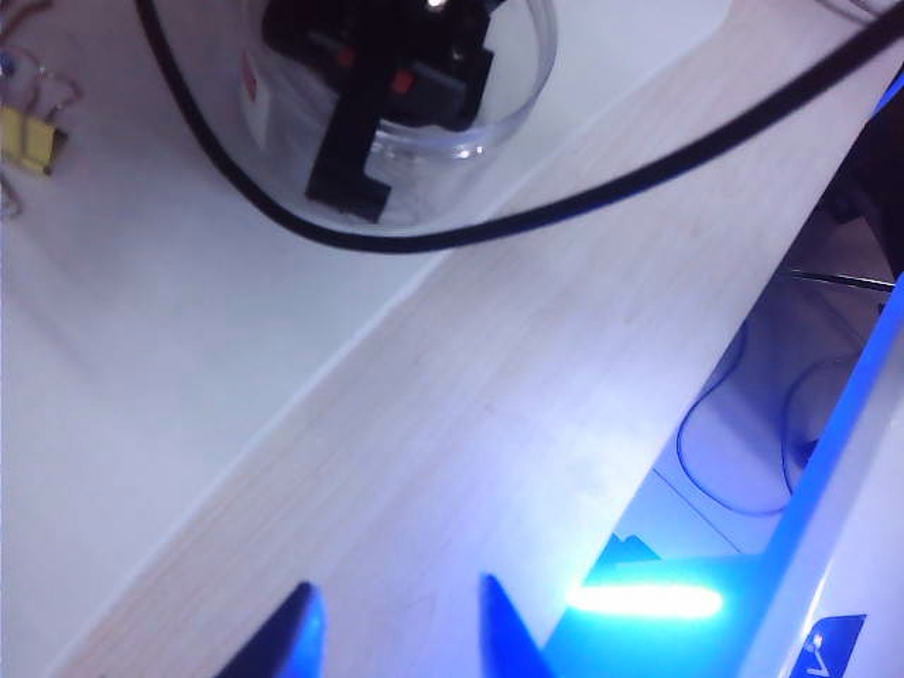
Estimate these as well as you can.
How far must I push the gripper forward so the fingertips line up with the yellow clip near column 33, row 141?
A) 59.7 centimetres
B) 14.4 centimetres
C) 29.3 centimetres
B)
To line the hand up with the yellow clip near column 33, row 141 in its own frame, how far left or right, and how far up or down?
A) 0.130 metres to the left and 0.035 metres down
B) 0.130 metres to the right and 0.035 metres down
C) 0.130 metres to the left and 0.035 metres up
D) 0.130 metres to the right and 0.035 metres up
C)
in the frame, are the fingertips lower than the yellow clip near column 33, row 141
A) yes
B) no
A)
